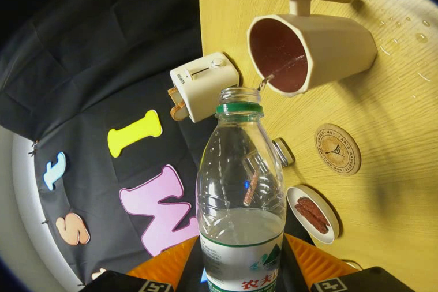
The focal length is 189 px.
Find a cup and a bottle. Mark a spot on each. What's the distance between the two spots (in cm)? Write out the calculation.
Cup: at (311, 52), depth ≈ 9.0 cm
Bottle: at (240, 200), depth ≈ 10.2 cm
Offset across the image ≈ 10.7 cm
Depth offset = 10.2 - 9.0 = 1.2 cm
Total distance = √(offset across the image² + depth offset²) = √(10.7² + 1.2²) = 10.8 cm
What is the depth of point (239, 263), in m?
0.098
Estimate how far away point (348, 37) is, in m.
0.096
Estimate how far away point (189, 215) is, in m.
0.636
